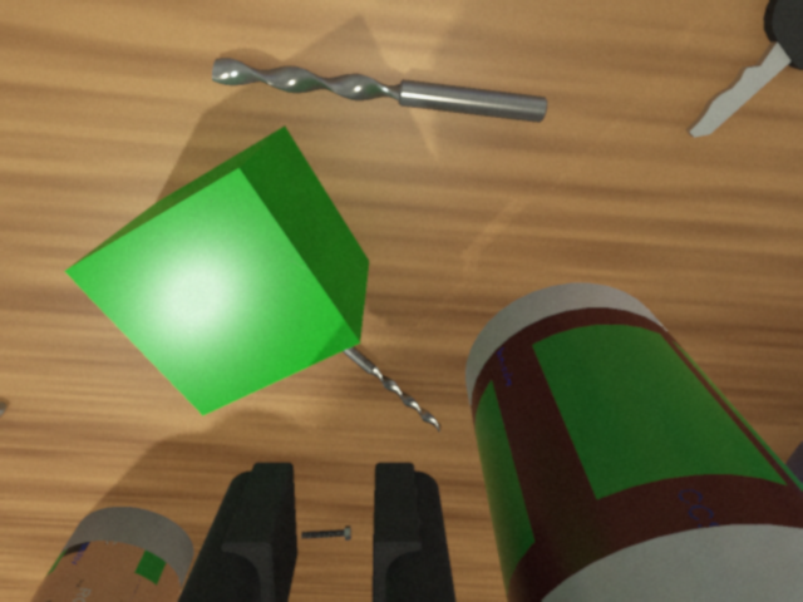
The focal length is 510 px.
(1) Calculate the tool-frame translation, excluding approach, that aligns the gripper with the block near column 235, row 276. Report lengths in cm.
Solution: 1.8 cm left; 5.4 cm up
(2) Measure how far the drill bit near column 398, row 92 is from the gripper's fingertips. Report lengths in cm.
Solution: 9.9 cm
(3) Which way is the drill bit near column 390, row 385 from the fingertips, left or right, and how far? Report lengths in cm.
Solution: 1.3 cm right
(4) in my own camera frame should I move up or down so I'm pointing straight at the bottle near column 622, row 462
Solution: up
